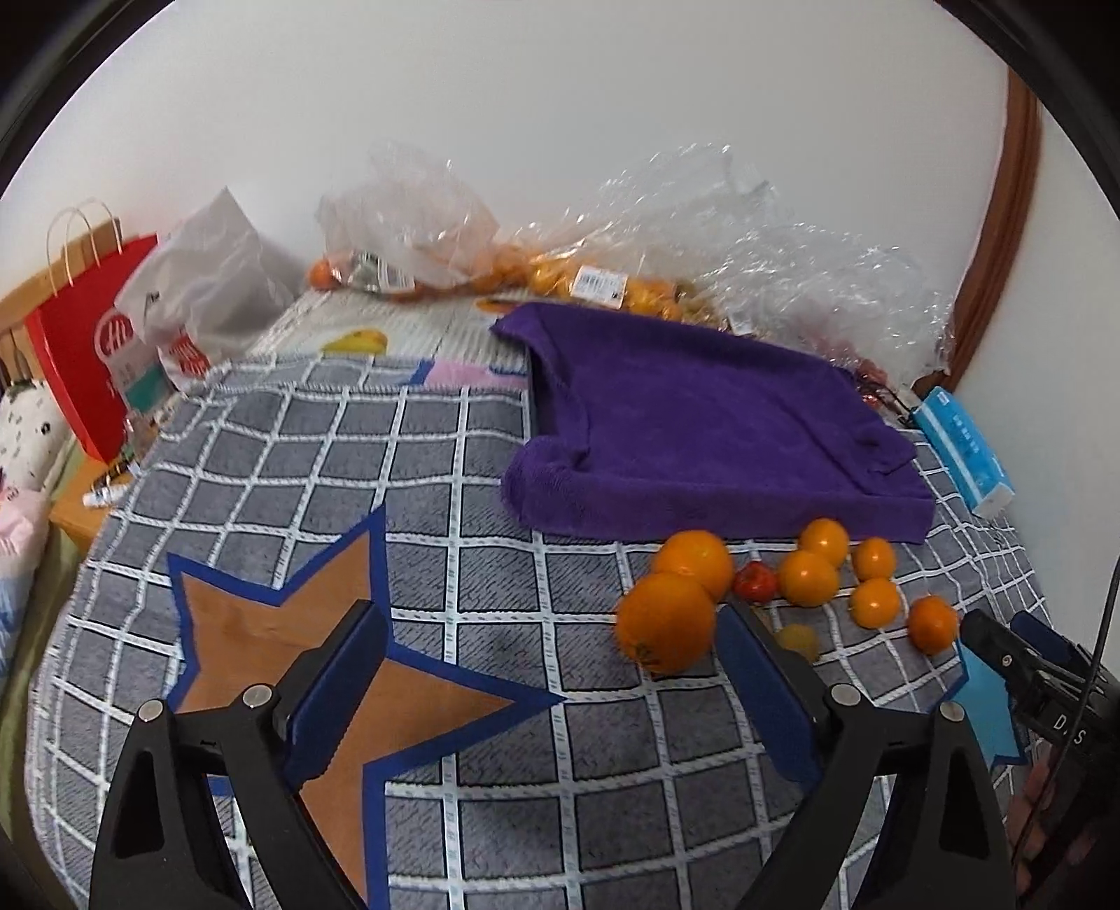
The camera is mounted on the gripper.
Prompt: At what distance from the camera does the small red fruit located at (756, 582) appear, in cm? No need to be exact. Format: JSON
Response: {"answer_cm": 20}

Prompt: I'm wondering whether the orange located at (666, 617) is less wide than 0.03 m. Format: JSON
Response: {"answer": false}

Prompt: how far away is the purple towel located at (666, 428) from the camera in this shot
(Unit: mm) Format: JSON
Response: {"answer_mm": 292}

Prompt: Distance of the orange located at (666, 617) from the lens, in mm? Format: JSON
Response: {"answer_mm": 157}

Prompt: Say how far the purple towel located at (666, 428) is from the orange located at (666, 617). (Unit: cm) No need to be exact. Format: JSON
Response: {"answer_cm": 17}

